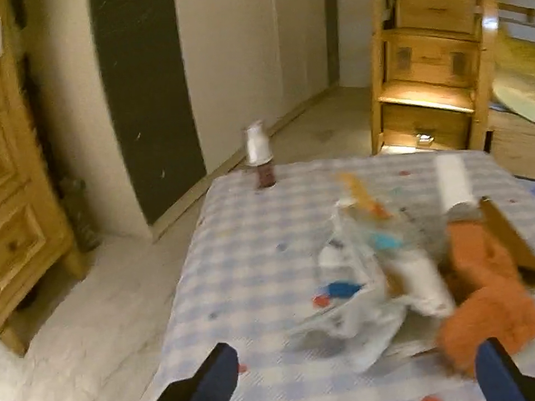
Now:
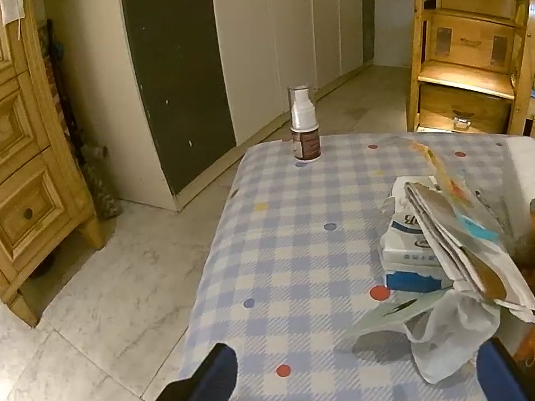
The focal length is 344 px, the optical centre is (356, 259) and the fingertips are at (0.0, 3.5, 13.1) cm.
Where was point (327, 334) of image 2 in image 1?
[277, 337]
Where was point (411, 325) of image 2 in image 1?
[335, 324]
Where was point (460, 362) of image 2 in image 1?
[378, 353]
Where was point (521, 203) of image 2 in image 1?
[443, 214]
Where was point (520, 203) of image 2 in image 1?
[443, 214]
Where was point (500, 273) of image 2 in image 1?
[411, 276]
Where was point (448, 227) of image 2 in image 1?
[368, 240]
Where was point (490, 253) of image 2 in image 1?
[404, 260]
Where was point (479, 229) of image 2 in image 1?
[392, 241]
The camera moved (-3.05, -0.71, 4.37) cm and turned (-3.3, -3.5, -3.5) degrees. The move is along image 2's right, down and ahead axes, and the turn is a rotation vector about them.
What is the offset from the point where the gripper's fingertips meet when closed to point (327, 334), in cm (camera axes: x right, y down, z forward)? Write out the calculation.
In image 1: (277, 337)
Lens distortion: too large to triangulate
Depth by eye ≈ 22.7 cm
Right of the camera ≈ -1.9 cm
Down from the camera ≈ 5.1 cm
Offset = (right, down, depth) − fingertips = (-1.9, 5.1, 22.7) − (0.0, 3.5, 13.1) = (-1.9, 1.6, 9.6) cm
Would the fingertips close on that exact spot? no
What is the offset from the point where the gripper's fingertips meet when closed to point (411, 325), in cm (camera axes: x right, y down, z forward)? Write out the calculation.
In image 1: (335, 324)
Lens distortion: small
With the camera's turn undone = (335, 324) rotated by (3.3, 3.5, 3.5) degrees = (353, 303)
Shift in x = 353 − 411 = -58 px
Pixels from centre = 353 − 356 = -3 px
Depth = (focal length × move right − pixels from centre × move ahead) / shift = (344 × (-3.05) − (-3) × 4.37) / (-58) = (-1049.2 − (-13.11)) / (-58) = -1036.09 / (-58) = 17.9 cm
Right of the camera = (x − centre x) × depth / focal length = (411 − 356) × 17.9 / 344 = 2.9 cm
Down from the camera = (y − centre y) × depth / focal length = (325 − 259) × 17.9 / 344 = 3.4 cm
Offset = (right, down, depth) − fingertips = (2.9, 3.4, 17.9) − (0.0, 3.5, 13.1) = (2.9, -0.1, 4.8) cm
Would the fingertips close on that exact spot? no
